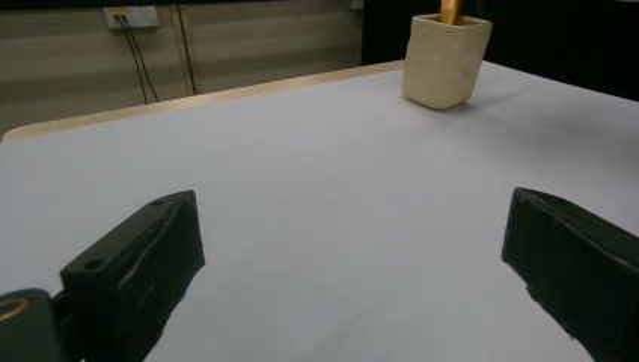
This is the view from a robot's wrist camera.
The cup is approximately 4 in in width.
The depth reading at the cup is 16 in.
